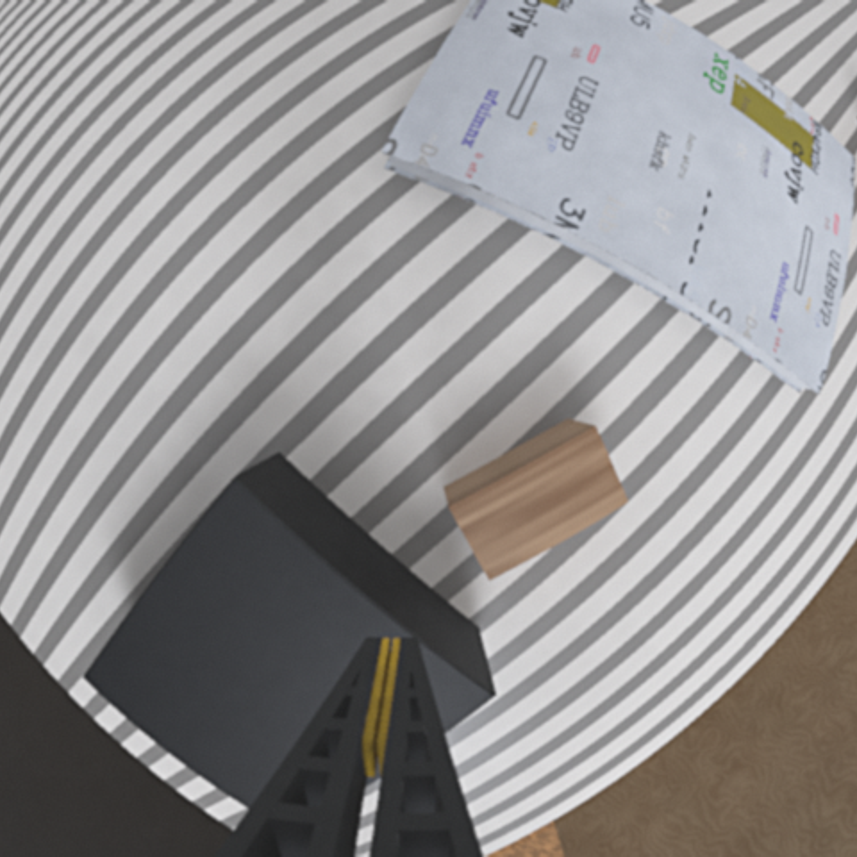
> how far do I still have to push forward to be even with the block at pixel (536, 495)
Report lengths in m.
0.038 m from the fingertips.
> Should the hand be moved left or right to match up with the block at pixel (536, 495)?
Easy: right.
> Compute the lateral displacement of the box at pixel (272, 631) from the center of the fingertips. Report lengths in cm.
I'd say 3.7 cm to the left.
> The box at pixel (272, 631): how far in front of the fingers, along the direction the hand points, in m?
0.018 m from the fingertips.
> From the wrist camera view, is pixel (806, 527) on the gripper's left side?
no
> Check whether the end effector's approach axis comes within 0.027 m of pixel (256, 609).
no
